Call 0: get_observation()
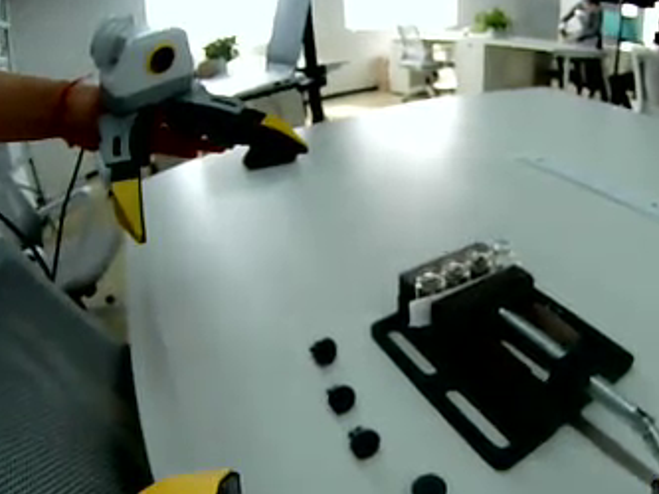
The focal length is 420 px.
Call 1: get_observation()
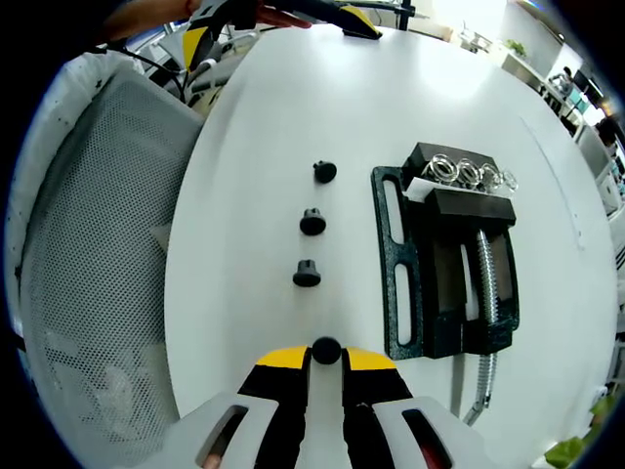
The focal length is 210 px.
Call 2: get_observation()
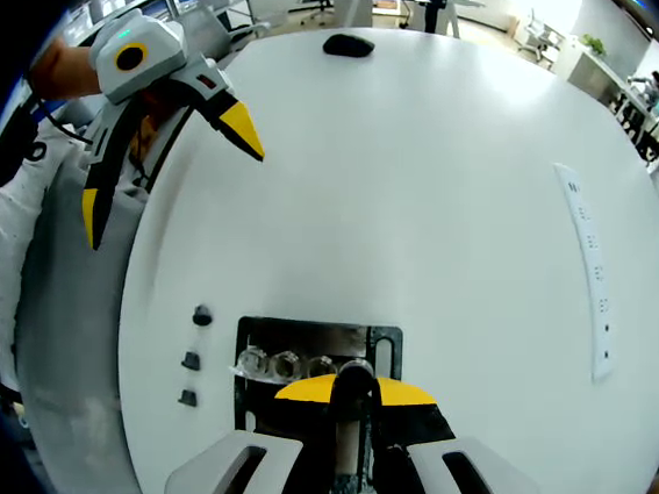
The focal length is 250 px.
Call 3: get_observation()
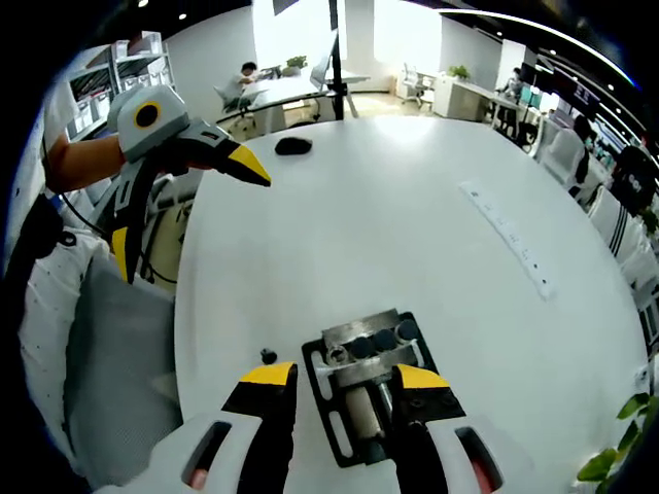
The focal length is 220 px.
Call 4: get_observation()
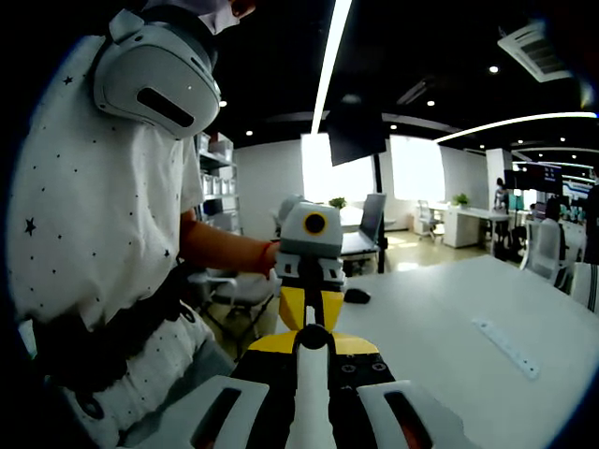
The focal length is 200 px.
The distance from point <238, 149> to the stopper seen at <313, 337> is 4.935 m.
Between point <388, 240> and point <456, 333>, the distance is 3.905 m.
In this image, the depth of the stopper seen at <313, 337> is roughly 0.104 m.
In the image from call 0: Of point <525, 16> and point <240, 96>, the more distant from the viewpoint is point <525, 16>.
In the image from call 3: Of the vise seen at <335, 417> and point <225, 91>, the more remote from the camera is point <225, 91>.
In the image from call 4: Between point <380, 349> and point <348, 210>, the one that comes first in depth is point <380, 349>.
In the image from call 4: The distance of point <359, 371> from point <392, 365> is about 0.393 m.
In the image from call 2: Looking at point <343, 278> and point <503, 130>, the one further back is point <503, 130>.
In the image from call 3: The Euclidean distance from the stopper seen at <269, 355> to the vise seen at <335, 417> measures 0.100 m.
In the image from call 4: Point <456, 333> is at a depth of 0.378 m.
